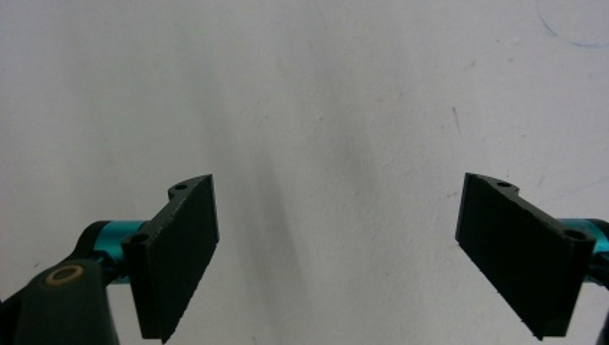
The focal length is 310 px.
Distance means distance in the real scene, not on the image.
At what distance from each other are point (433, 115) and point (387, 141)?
29 mm

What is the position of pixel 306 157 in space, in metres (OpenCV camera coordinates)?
(0.001, -0.007, 0.158)

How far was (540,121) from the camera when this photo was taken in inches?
6.79

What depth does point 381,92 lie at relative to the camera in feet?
0.53

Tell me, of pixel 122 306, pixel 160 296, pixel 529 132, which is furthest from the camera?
pixel 529 132

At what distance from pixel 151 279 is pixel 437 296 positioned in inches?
6.00

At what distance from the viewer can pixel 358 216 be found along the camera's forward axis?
0.16 m

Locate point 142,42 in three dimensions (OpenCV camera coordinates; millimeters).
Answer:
(-77, -62, 148)

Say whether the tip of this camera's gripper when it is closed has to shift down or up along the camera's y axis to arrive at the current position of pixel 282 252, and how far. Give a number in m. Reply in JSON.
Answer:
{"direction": "down", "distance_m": 0.034}

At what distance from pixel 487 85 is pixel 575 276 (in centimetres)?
13.3

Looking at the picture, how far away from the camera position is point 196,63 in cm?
15.1

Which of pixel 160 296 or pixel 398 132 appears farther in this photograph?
pixel 398 132

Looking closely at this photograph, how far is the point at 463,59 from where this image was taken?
167 mm

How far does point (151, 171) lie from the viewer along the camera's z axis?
149mm

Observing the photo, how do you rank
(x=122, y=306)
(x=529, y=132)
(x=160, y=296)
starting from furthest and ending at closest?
(x=529, y=132)
(x=122, y=306)
(x=160, y=296)

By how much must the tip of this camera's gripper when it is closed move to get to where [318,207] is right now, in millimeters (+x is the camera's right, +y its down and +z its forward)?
(-2, 11, 46)

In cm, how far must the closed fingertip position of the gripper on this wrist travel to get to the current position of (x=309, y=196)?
4.6

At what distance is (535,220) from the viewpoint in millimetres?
71

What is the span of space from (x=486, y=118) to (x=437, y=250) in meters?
0.08

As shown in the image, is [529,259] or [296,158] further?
[296,158]

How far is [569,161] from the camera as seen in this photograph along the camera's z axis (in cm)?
17.5

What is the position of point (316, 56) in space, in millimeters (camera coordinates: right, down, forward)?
(6, -58, 158)

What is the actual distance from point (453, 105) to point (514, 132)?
0.04m

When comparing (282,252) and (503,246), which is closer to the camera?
(503,246)

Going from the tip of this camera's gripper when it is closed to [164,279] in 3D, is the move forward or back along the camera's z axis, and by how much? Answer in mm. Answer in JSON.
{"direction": "back", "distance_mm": 46}

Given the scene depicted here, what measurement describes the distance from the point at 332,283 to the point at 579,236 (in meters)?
0.11

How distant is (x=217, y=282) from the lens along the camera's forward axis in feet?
0.50
